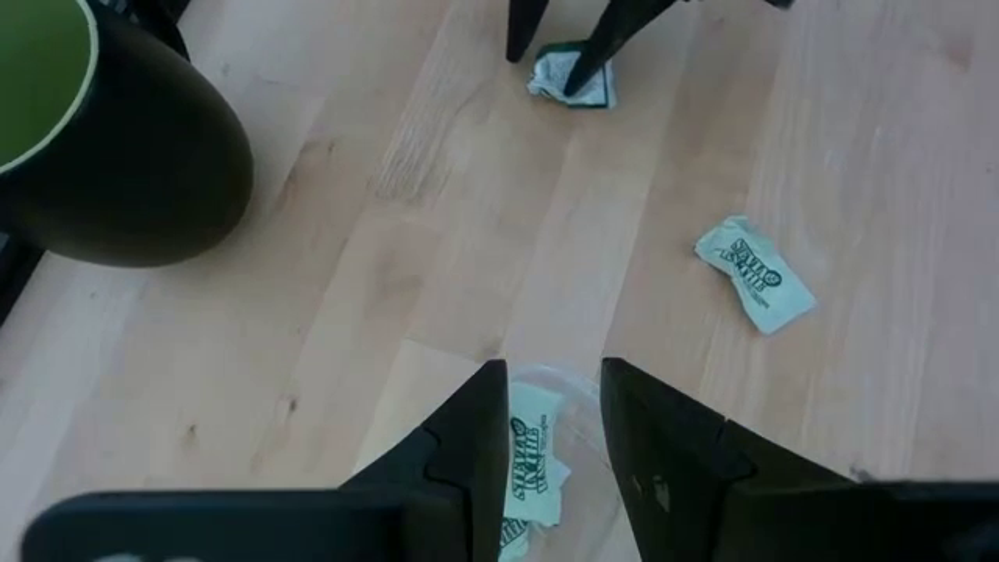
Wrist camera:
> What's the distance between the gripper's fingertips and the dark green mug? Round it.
Looks like 0.18 meters.
